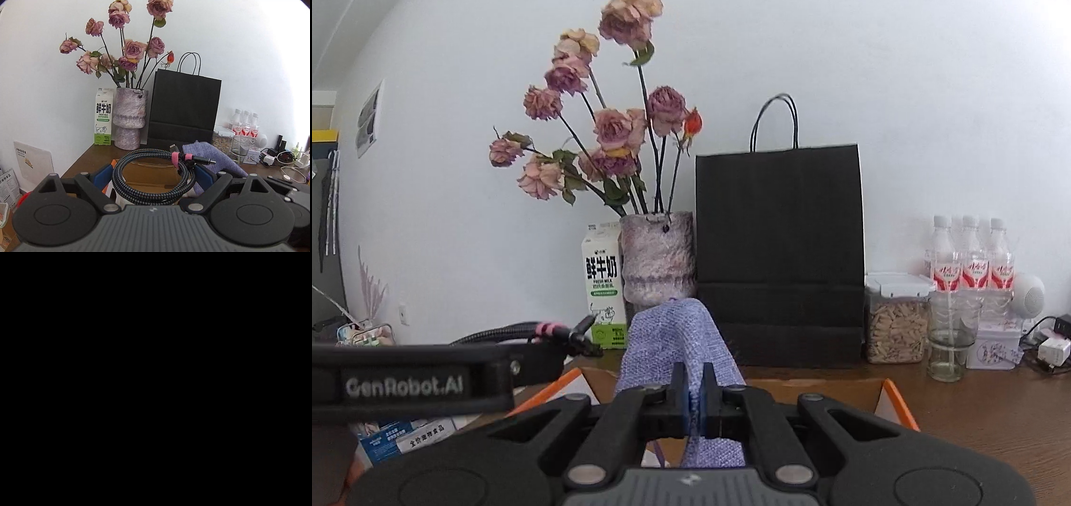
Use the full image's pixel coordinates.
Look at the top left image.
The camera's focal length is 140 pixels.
The open cardboard box at pixel <150, 174> — depth? Report lengths in cm.
Estimated at 35.7 cm.
The point at <129, 46> — depth? Report lengths in cm.
Estimated at 37.4 cm.
The black paper bag at pixel <184, 108> — depth? Report lengths in cm.
Estimated at 53.1 cm.
The milk carton at pixel <103, 116> — depth? Report lengths in cm.
Estimated at 55.1 cm.
The point at <233, 47> — depth? Report lengths in cm.
Estimated at 54.8 cm.
The point at <182, 23> — depth? Report lengths in cm.
Estimated at 52.5 cm.
Does the point at <134, 173> appear closer to the camera than the point at <53, 65> in this picture?
Yes.
Compute the depth of the point at <182, 160> in camera coordinates. Report lengths in cm.
I'd estimate 15.6 cm.
